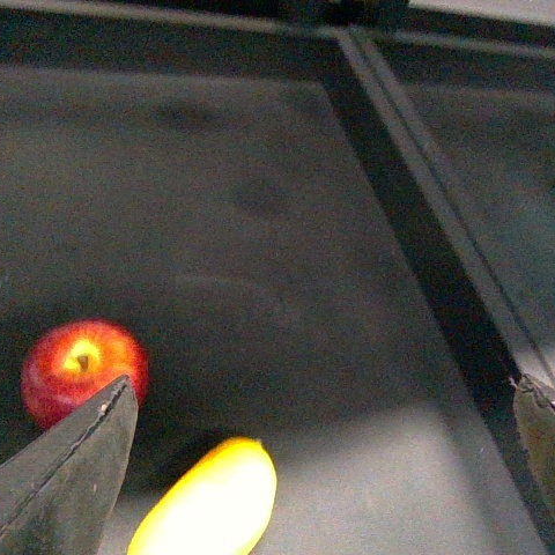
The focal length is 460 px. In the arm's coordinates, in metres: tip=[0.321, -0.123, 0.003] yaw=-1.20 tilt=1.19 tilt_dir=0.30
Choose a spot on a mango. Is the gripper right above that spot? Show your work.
Mango: pixel (207, 503)
Spot straight below the gripper: (220, 540)
Error right in the picture ≈ -0.010 m
Error up in the picture ≈ 0.019 m
Picture right, in the arm's axes = (cos(yaw), sin(yaw)) = (cos(-1.20), sin(-1.20)) = (0.362, -0.932)
Picture up, in the arm's axes = (-sin(yaw), cos(yaw)) = (0.932, 0.362)
Move = error right × picture right + error up × picture up = -0.010 × (0.362, -0.932) + 0.019 × (0.932, 0.362) = (0.014, 0.016) m
Target = tip + move = (0.321, -0.123) + (0.014, 0.016) = (0.335, -0.107) m
Distance to move = √(0.014² + 0.016²) = 0.021 m
Lined up (within 0.02 m)? 0.021 ≥ 0.02, so no
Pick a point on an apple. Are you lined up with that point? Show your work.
Apple: pixel (83, 368)
Spot straight below the gripper: (220, 540)
Error right in the picture ≈ -0.094 m
Error up in the picture ≈ 0.084 m
Picture right, in the arm's axes = (cos(yaw), sin(yaw)) = (cos(-1.20), sin(-1.20)) = (0.362, -0.932)
Picture up, in the arm's axes = (-sin(yaw), cos(yaw)) = (0.932, 0.362)
Move = error right × picture right + error up × picture up = -0.094 × (0.362, -0.932) + 0.084 × (0.932, 0.362) = (0.044, 0.118) m
Target = tip + move = (0.321, -0.123) + (0.044, 0.118) = (0.365, -0.005) m
Distance to move = √(0.044² + 0.118²) = 0.126 m
Lined up (within 0.02 m)? 0.126 ≥ 0.02, so no
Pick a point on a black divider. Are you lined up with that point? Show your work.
Black divider: pixel (428, 256)
Spot straight below the gripper: (220, 540)
Error right in the picture ≈ 0.185 m
Error up in the picture ≈ 0.261 m
Picture right, in the arm's axes = (cos(yaw), sin(yaw)) = (cos(-1.20), sin(-1.20)) = (0.362, -0.932)
Picture up, in the arm's axes = (-sin(yaw), cos(yaw)) = (0.932, 0.362)
Move = error right × picture right + error up × picture up = 0.185 × (0.362, -0.932) + 0.261 × (0.932, 0.362) = (0.310, -0.078) m
Target = tip + move = (0.321, -0.123) + (0.310, -0.078) = (0.631, -0.201) m
Distance to move = √(0.310² + (-0.078)²) = 0.320 m
Lined up (within 0.02 m)? 0.320 ≥ 0.02, so no
